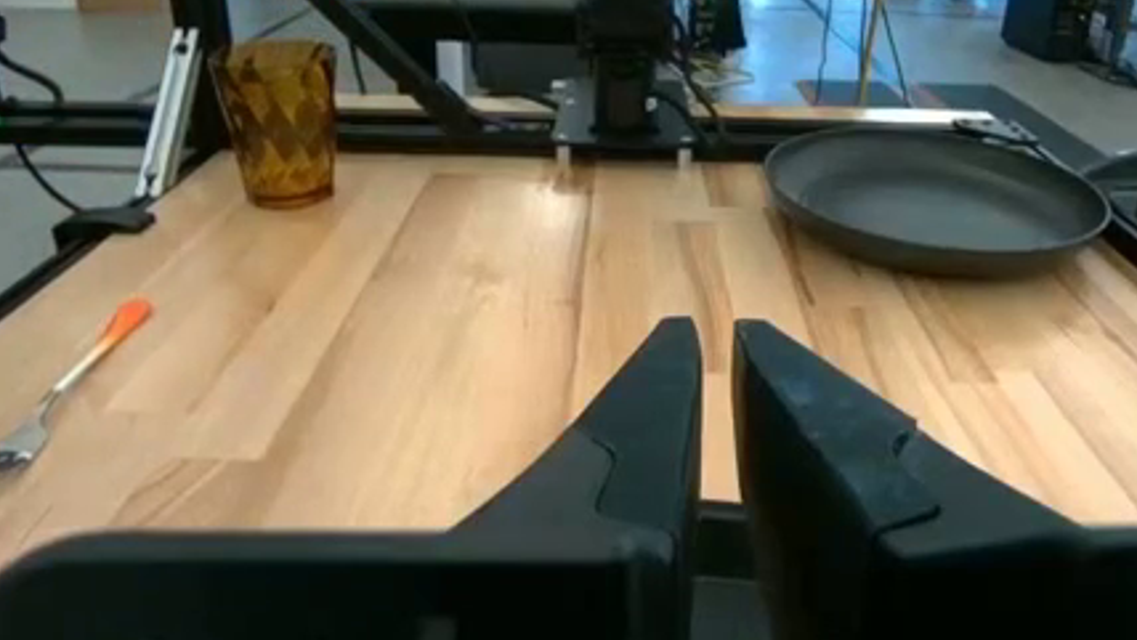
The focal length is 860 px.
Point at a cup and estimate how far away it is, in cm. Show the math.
Position in the image: (272, 75)
Edges: (271, 43), (279, 208)
Apparent span = sqrt((279 - 271)^2 + (208 - 43)^2) = 165 px
Actual span ≈ 12.5 cm
Depth = focal length * actual span / apparent span = 860 * 12.5 / 165 = 65.2 cm
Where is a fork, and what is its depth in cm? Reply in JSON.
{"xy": [19, 447], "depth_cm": 39.7}
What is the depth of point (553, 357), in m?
0.48
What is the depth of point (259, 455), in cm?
39.8
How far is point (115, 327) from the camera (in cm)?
49.0
